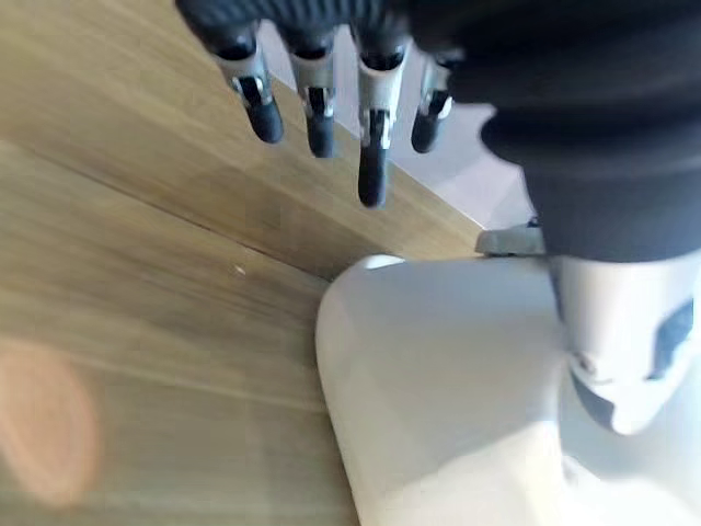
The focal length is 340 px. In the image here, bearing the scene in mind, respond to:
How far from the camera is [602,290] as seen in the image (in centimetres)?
7.1

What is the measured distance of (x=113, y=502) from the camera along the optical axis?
0.099 m

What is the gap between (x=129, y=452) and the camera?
10.6cm

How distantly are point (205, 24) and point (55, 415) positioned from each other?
108 millimetres

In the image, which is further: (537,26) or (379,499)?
(379,499)

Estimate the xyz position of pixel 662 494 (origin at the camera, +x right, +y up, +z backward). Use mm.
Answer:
(107, -75, -119)

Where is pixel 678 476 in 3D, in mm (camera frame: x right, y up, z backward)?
(114, -69, -120)

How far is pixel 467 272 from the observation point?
0.469ft

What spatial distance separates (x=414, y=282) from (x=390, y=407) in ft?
0.177

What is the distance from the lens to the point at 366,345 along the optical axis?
0.147 m

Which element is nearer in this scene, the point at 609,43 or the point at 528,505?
the point at 609,43

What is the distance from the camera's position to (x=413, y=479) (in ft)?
0.400

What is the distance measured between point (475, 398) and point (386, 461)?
0.144 ft

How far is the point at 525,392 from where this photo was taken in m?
0.108

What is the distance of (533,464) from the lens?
0.340 ft

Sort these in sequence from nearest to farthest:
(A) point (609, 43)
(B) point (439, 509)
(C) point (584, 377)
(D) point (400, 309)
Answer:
(A) point (609, 43) → (C) point (584, 377) → (B) point (439, 509) → (D) point (400, 309)

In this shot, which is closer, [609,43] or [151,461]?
[609,43]

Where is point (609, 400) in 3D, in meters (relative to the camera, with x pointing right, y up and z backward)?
(0.071, -0.033, -0.097)

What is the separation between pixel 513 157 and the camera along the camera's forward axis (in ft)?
0.204

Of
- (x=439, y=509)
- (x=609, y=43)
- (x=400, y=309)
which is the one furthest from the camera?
(x=400, y=309)

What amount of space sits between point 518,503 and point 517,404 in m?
0.030

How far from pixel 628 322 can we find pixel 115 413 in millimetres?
142

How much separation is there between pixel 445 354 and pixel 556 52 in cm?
10.0
